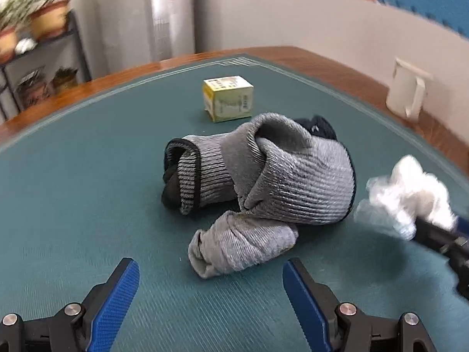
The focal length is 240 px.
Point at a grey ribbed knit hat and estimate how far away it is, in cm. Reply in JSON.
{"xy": [284, 173], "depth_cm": 12.0}
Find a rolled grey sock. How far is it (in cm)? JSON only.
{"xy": [242, 243], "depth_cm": 12.9}
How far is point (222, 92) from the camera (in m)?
0.259
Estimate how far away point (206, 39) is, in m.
1.223
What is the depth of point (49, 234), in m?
0.183
